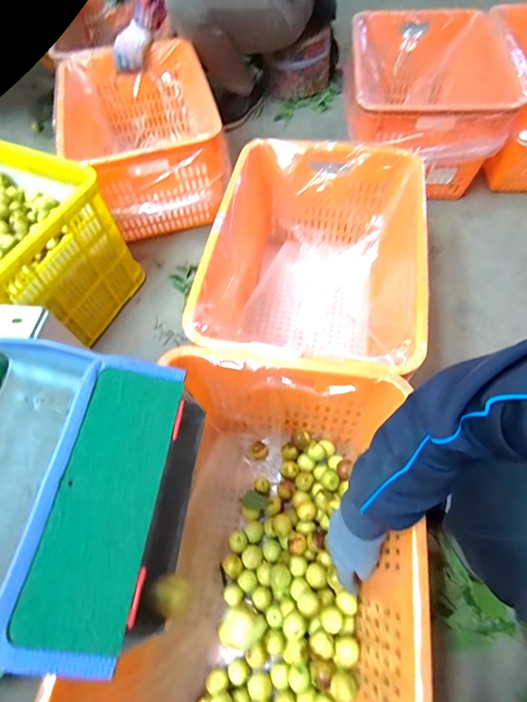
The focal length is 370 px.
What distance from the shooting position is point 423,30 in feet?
3.52

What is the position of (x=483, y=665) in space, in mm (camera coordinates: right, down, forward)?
(339, 485, 563)

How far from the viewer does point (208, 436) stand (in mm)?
720

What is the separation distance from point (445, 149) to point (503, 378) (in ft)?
2.86

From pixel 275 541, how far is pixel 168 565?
312 mm

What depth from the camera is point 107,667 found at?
0.27 metres

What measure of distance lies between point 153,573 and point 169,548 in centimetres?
2.8

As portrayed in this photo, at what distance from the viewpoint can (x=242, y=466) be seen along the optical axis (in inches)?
28.46

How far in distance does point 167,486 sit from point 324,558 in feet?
1.09

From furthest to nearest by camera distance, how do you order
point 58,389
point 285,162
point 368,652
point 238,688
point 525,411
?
point 285,162, point 238,688, point 368,652, point 58,389, point 525,411

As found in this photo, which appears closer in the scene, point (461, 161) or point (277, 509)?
point (277, 509)

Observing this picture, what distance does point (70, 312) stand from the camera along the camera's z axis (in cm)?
80.6

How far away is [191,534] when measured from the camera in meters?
0.65

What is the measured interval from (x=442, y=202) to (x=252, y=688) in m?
1.18

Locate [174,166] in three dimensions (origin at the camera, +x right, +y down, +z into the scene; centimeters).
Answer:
(-20.9, -43.6, 86.3)

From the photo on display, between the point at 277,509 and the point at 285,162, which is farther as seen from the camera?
the point at 285,162

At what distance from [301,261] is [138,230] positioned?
1.501 ft

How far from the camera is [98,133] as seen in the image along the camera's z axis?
3.598 feet

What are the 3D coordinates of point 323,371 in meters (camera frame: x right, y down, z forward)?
(0.086, 0.030, 0.524)

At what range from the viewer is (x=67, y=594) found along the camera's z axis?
27.6 cm

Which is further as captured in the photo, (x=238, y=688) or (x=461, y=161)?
(x=461, y=161)

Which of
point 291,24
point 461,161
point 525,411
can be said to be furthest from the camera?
point 291,24

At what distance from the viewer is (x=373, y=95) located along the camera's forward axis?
3.564ft
